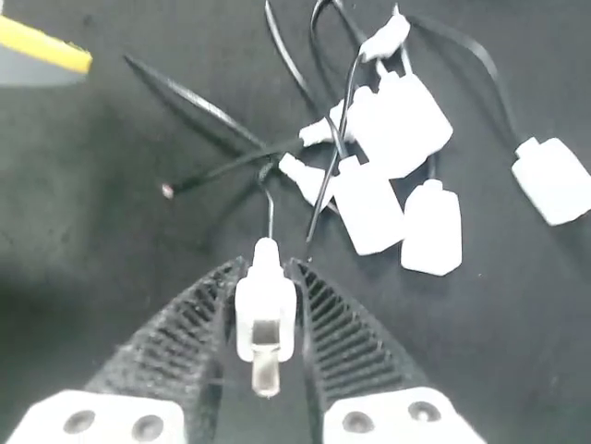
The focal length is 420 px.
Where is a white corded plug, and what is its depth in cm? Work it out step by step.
Pixel: (548, 171)
Endpoints: (526, 141), (580, 216)
Span in pixels = sqrt((580 - 526)^2 + (216 - 141)^2) = 92 px
True span ≈ 6.0 cm
Distance = focal length * true span / span in pixels = 420 * 6.0 / 92 = 27.4 cm
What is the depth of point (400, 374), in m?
0.087
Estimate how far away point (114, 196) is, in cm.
25.8
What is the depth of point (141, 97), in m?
0.278
